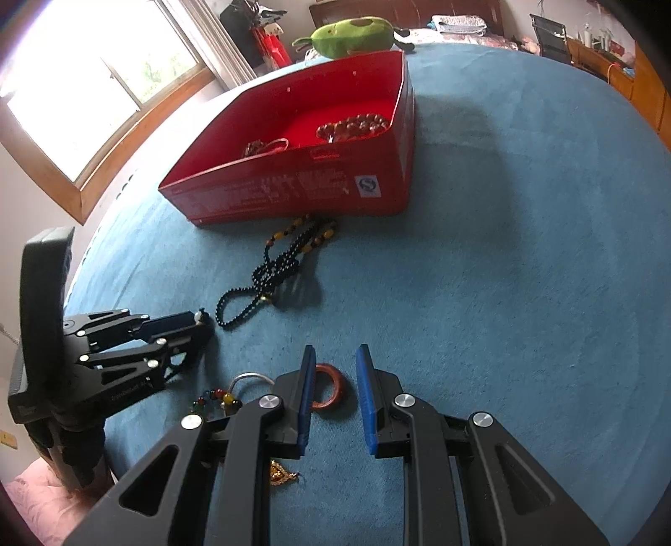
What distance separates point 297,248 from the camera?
0.181 m

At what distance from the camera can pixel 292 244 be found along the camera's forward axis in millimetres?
185

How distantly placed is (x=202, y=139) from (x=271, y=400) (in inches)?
12.60

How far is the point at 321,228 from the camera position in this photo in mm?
191

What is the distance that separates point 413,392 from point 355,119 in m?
0.269

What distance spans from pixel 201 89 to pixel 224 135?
1823mm

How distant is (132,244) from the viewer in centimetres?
32.6

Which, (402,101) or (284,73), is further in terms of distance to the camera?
(284,73)

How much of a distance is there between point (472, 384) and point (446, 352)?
0.024 metres

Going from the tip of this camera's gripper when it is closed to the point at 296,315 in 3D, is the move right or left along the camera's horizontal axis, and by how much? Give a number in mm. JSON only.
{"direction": "left", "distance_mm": 27}

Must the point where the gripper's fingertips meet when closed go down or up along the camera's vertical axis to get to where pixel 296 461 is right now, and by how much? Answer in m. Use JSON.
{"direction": "down", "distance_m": 0.069}

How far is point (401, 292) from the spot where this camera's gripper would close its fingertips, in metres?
0.057

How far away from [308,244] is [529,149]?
0.741 ft

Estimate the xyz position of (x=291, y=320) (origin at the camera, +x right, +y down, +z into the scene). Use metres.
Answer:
(-0.029, 0.022, 0.170)

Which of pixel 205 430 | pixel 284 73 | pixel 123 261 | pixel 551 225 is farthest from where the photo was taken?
pixel 284 73

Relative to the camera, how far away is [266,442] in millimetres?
62

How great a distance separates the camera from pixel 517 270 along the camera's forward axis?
0.133 m

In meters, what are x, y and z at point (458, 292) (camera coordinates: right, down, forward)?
(0.073, 0.003, 0.141)

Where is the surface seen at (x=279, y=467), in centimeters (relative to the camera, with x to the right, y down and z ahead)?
(-3.4, 11.1, 12.9)

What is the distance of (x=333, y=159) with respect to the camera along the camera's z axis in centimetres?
14.5

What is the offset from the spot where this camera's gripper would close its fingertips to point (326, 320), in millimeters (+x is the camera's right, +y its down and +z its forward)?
(-6, -16, 33)

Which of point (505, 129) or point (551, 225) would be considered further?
point (505, 129)

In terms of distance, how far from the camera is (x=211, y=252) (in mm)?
231

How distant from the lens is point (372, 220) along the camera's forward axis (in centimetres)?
18.4

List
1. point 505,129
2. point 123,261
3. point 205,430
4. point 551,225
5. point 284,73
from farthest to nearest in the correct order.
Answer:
point 284,73, point 123,261, point 505,129, point 551,225, point 205,430

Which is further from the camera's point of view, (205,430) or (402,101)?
(402,101)

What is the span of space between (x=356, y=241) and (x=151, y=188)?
49.4 centimetres
